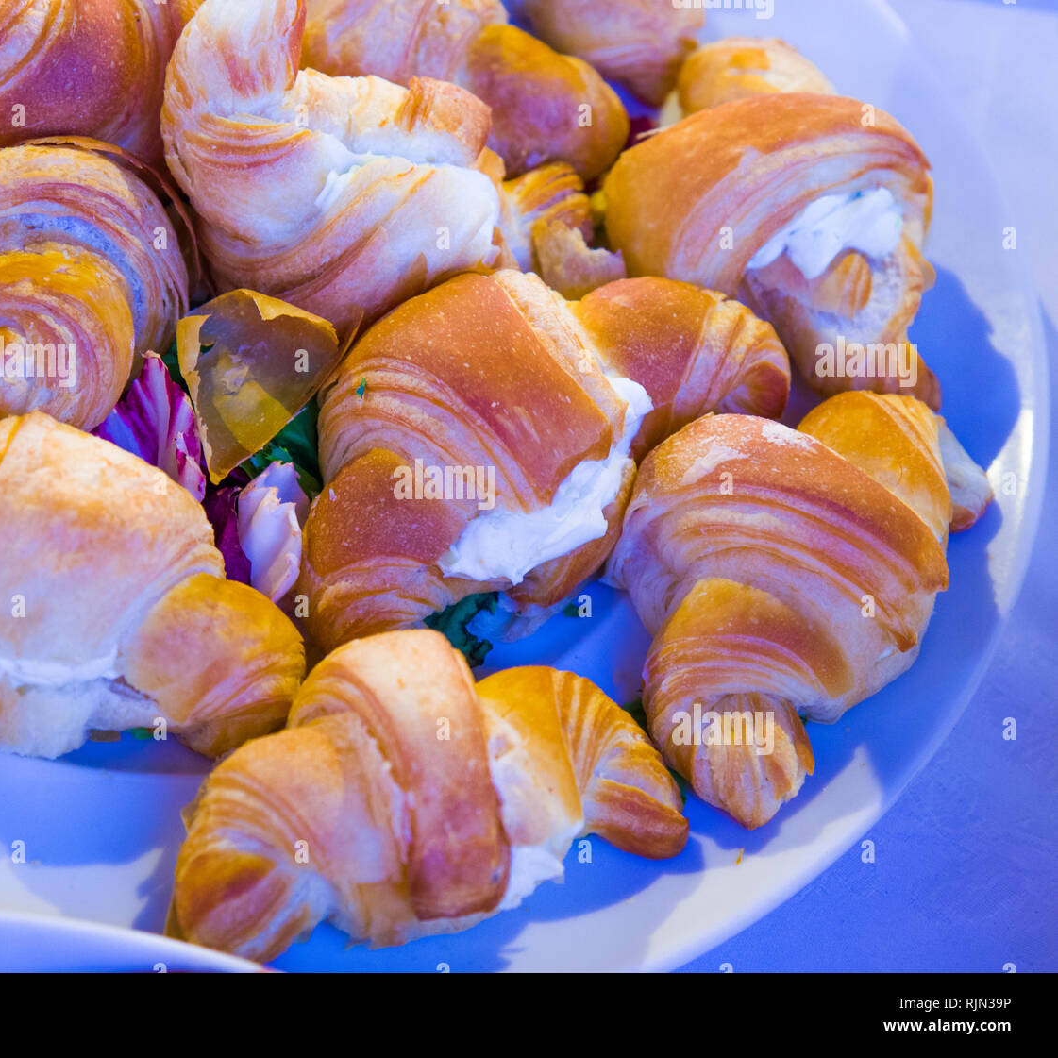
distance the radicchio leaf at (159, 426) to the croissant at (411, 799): 10.7 centimetres
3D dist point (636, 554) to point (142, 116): 14.8 centimetres
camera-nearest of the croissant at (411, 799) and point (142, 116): The croissant at (411, 799)
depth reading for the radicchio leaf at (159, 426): 33.1 centimetres
